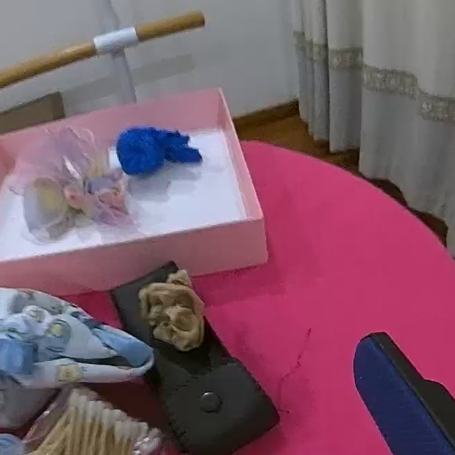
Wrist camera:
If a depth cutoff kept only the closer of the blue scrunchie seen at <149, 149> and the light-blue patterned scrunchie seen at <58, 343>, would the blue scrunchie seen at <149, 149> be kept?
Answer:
no
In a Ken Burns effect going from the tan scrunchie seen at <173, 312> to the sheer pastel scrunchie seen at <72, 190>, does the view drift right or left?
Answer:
left
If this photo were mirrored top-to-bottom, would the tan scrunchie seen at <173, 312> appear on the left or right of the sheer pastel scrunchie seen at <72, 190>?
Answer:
right
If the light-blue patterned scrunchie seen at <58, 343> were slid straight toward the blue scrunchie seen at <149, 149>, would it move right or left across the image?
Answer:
right
